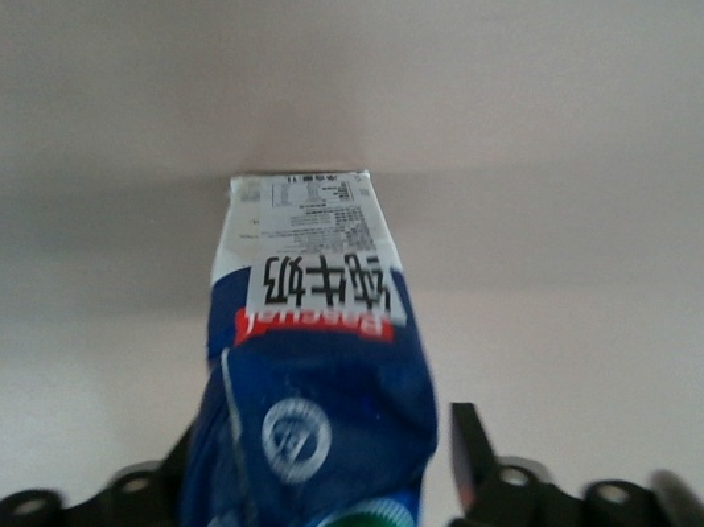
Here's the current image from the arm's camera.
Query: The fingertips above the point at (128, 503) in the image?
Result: Yes
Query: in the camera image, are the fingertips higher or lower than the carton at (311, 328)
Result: Lower
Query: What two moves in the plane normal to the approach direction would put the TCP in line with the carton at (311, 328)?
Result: 0.6 cm left, 3.8 cm up
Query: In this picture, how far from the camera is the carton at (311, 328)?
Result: Approx. 13.6 cm
